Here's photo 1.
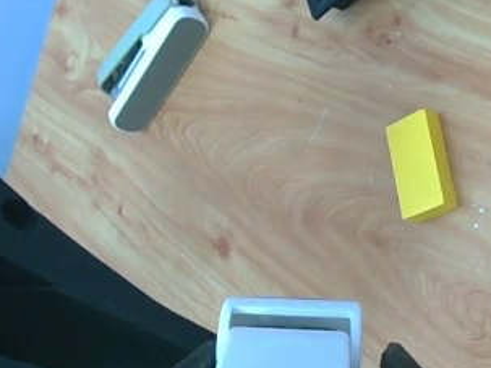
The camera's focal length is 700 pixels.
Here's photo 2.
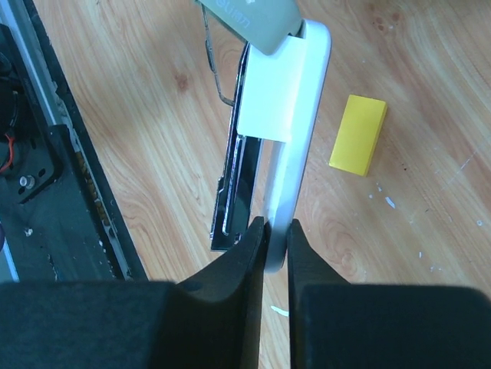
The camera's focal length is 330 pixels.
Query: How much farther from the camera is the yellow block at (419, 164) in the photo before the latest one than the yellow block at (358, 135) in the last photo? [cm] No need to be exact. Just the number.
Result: 12
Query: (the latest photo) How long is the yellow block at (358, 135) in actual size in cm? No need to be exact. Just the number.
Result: 5
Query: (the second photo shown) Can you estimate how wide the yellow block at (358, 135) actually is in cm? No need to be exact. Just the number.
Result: 3
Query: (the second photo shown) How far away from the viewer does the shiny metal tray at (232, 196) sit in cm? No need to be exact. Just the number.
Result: 13
